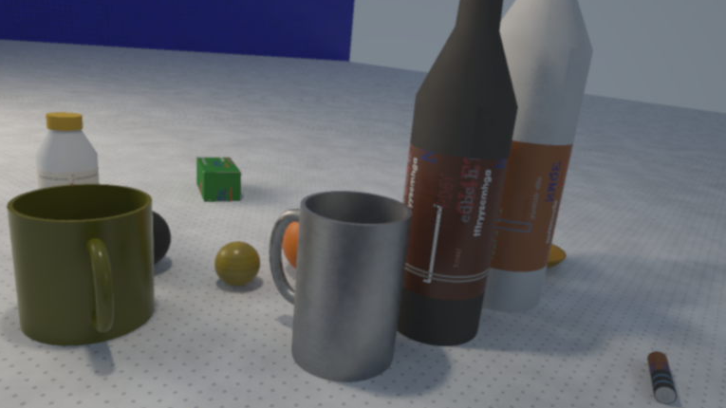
[request] How far are the spot at (655, 272) and the ball at (237, 263) from each other?
[reply] 0.471 m
[request] Next: the mug at (67, 264) or the ball at (237, 263), which is closer to the camera?
[reply] the mug
[request] So how far away from us is the spot at (314, 322) in this picture?
[reply] 0.345 m
[request] What's the camera's distance to the box at (218, 179)?
[reply] 0.684 m
